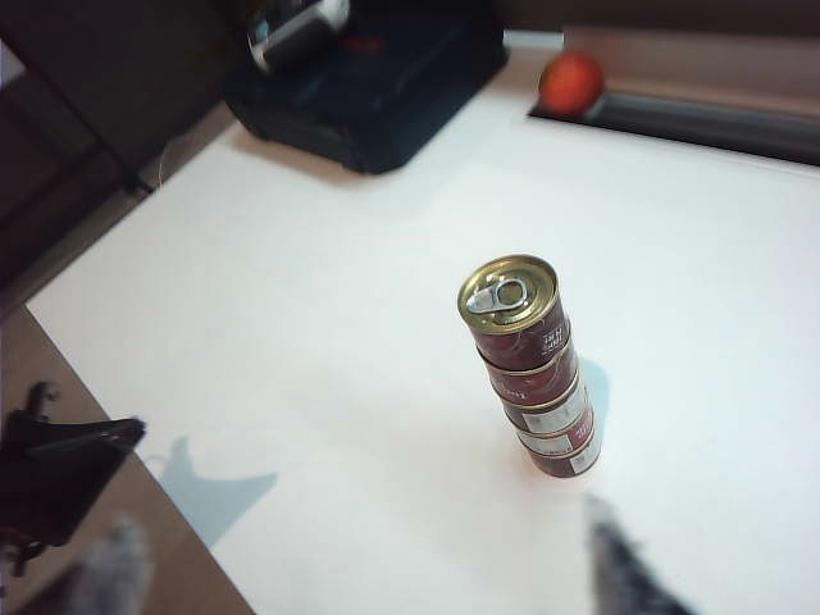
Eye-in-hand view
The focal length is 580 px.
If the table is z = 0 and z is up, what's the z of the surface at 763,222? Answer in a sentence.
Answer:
It's 0.0 centimetres up.
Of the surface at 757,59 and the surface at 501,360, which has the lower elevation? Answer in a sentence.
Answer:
It's the surface at 757,59.
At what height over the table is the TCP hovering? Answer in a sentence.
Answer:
The tips are 32.3 centimetres up.
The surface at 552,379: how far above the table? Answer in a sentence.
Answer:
Its height is 12.6 centimetres.
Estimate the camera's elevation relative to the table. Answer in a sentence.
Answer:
It's 40.9 centimetres up.
